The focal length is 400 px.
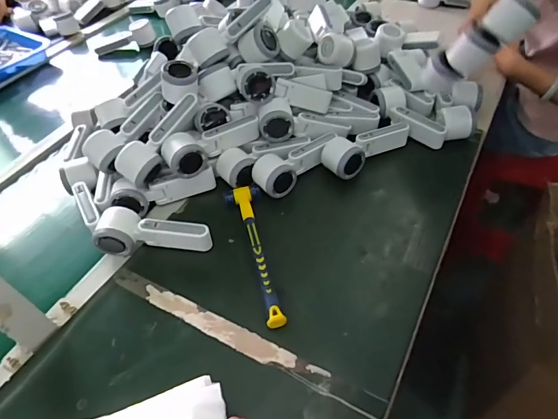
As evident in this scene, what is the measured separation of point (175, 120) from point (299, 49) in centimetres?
27.1

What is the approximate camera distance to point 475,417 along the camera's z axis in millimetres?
1101

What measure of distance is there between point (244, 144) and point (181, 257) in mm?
219

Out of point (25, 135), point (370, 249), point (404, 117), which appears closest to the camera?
point (370, 249)

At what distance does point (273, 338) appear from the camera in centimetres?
50.0

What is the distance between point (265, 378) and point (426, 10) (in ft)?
3.37

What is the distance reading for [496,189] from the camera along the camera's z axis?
151.9cm

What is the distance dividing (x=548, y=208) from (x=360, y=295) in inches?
19.61

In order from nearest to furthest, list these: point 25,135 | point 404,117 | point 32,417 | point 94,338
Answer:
point 32,417 → point 94,338 → point 404,117 → point 25,135

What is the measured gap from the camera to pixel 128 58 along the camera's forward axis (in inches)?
43.03

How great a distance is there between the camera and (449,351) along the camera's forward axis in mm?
1172

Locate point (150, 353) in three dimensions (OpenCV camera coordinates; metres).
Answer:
(-0.158, 0.177, 0.499)

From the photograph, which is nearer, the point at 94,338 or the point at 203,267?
the point at 94,338

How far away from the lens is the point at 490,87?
0.77 metres

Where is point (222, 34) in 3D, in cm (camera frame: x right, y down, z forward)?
(-9.6, -29.7, 67.5)

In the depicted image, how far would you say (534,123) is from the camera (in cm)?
89.2

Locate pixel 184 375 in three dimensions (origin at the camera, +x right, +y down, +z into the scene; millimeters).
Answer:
(-110, 195, 472)

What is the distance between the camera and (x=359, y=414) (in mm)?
431

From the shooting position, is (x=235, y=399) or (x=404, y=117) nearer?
(x=235, y=399)

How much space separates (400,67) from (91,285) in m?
0.65

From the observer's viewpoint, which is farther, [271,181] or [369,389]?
[271,181]

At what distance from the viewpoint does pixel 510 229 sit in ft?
3.57

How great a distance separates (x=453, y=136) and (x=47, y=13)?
1.21m
